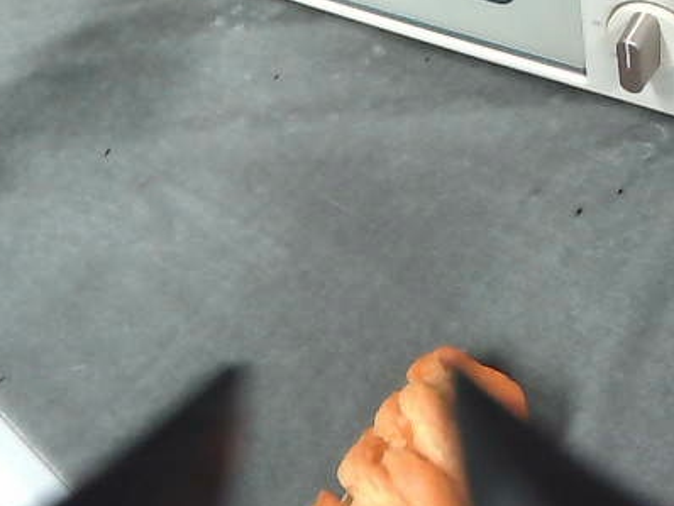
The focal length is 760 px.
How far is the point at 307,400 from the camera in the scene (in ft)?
1.228

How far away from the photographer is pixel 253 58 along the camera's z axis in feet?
1.636

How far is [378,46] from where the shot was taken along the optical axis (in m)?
0.467

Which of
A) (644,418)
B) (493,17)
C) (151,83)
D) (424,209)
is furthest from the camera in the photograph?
(151,83)

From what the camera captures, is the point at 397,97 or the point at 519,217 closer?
the point at 519,217

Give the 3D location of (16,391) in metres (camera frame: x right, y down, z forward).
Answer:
(-0.178, 0.077, 0.433)

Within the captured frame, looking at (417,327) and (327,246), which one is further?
(327,246)

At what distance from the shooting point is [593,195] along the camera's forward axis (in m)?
0.374

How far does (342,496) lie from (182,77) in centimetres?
30.1

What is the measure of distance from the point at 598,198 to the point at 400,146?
0.112 meters

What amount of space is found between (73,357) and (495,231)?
0.791ft

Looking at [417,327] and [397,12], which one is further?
[397,12]

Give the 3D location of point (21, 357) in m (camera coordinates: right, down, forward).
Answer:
(-0.180, 0.060, 0.443)

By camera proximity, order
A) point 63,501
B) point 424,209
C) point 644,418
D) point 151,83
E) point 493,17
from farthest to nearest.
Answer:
point 151,83 → point 424,209 → point 493,17 → point 644,418 → point 63,501

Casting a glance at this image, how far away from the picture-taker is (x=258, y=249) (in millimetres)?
425

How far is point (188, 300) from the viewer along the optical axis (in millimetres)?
424

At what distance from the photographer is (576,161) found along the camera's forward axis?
0.385 meters

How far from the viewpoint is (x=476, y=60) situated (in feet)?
1.432

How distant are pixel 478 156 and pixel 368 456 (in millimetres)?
175

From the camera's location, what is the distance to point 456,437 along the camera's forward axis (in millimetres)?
107

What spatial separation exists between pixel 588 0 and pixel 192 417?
27.5 centimetres

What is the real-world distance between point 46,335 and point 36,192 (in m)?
0.111

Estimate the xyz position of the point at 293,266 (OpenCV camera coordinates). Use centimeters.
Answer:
(-2.3, 0.7, 41.2)
